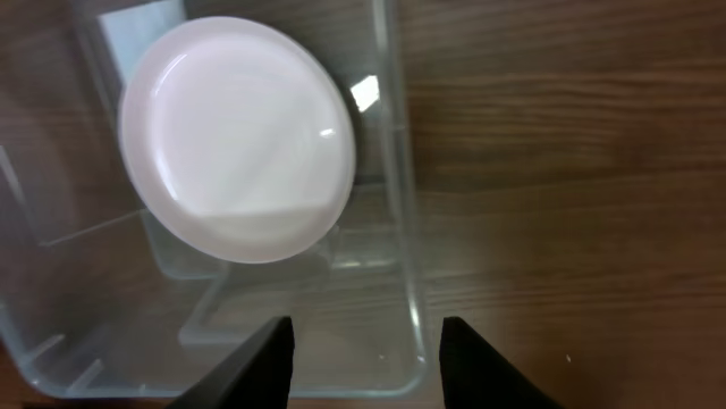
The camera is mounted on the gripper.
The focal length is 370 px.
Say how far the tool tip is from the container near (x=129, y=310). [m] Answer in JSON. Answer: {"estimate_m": 0.408}
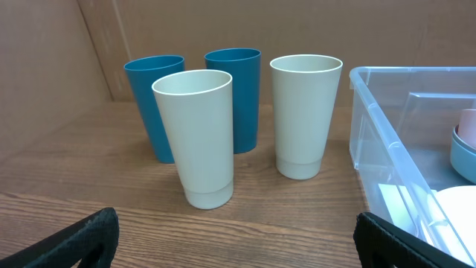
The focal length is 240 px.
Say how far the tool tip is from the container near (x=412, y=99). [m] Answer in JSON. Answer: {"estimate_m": 0.400}
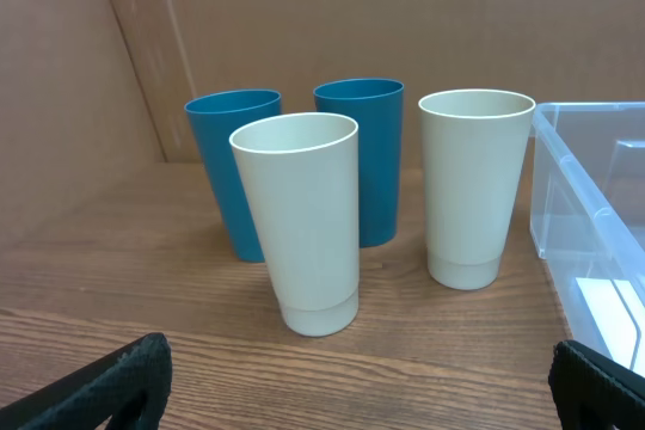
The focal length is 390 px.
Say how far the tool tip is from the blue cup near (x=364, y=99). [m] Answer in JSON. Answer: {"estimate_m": 0.286}
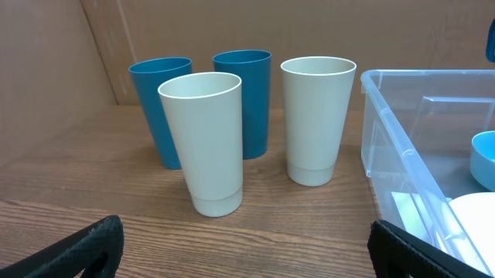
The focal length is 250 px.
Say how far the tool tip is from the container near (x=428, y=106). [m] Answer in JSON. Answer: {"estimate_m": 0.402}
